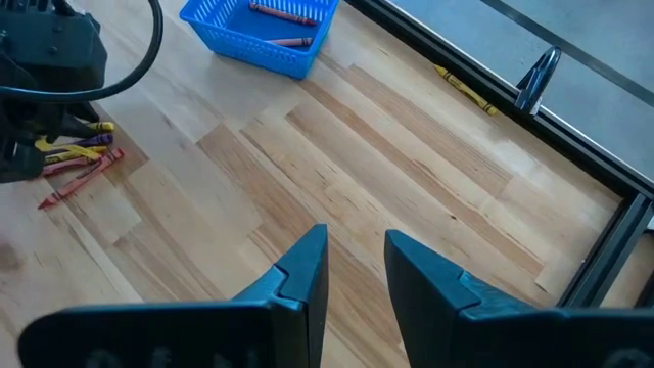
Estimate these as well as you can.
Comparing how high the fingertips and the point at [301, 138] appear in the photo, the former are lower.
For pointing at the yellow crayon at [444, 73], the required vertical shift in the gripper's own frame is up.
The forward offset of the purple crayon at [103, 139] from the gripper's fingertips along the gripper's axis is 25 centimetres.
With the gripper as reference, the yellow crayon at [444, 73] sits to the right.
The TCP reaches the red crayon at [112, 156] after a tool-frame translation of 24 centimetres to the left, 4 centimetres down and 24 centimetres forward.
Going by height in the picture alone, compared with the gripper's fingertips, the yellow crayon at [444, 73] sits higher.
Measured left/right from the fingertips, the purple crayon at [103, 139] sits 26 centimetres to the left.
